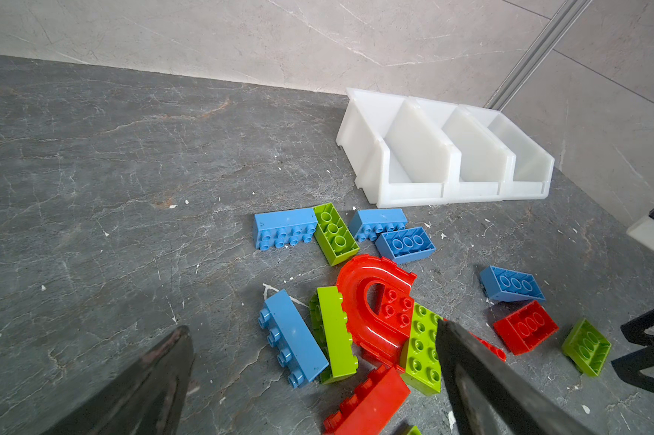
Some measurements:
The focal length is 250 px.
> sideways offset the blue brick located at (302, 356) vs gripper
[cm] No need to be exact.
Left 1 cm
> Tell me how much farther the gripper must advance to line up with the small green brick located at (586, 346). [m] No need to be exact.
~0.12 m
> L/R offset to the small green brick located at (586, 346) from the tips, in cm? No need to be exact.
Right 31 cm
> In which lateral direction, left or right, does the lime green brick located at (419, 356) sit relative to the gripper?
Right
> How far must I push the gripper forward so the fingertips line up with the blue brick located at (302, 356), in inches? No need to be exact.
~2 in
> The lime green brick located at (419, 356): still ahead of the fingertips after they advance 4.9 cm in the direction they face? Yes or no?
Yes
